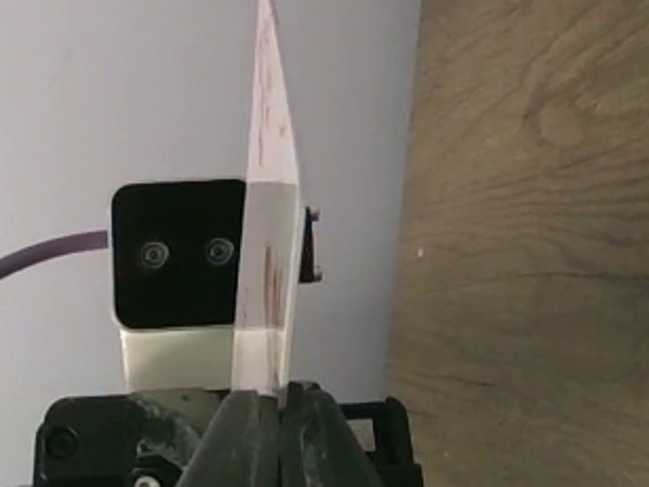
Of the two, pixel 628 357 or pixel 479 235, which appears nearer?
pixel 628 357

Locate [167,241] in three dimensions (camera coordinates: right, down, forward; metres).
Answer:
(-0.044, -0.001, 0.230)

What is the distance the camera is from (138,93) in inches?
27.97

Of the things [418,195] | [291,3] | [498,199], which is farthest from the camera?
[291,3]

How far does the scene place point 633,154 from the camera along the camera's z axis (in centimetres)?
39.8

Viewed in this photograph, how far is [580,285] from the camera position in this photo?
0.431 meters

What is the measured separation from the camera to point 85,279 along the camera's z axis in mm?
692

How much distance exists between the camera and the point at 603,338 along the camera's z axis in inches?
16.02

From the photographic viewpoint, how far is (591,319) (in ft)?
1.378

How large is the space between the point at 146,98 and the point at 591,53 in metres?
0.405

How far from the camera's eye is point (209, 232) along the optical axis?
9.12 inches

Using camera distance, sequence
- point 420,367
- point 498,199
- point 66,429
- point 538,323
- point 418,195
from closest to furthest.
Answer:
point 66,429 → point 538,323 → point 498,199 → point 420,367 → point 418,195

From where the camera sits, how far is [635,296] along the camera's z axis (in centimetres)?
38.7

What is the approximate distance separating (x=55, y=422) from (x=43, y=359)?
0.501 metres

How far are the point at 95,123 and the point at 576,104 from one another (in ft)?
1.373

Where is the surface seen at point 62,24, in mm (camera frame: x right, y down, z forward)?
(-232, -193, 695)

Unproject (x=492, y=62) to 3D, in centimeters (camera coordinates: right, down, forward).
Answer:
(11.5, -12.5, 56.3)

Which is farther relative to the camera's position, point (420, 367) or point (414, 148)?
point (414, 148)

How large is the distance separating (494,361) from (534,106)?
0.509 feet

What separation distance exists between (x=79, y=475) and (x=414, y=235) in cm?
48.4

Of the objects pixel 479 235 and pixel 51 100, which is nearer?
pixel 479 235

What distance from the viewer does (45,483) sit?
0.208m

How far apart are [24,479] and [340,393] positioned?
274 millimetres
